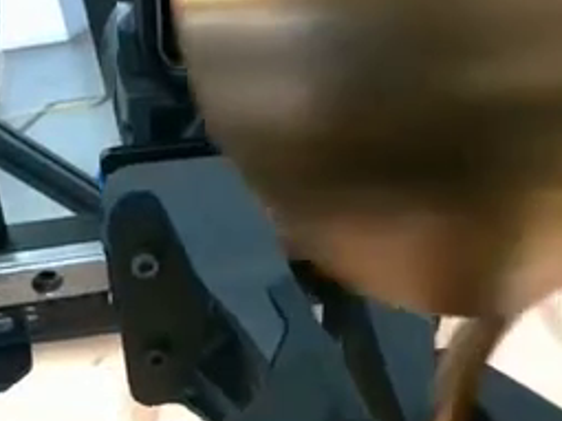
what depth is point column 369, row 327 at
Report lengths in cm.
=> 13.5 centimetres
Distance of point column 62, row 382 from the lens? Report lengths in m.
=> 0.454 metres
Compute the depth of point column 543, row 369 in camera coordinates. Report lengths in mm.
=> 386 millimetres
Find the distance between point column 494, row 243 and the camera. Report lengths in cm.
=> 6.7 centimetres
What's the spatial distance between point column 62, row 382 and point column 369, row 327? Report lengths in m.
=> 0.365 metres
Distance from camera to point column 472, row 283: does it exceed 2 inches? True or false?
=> true
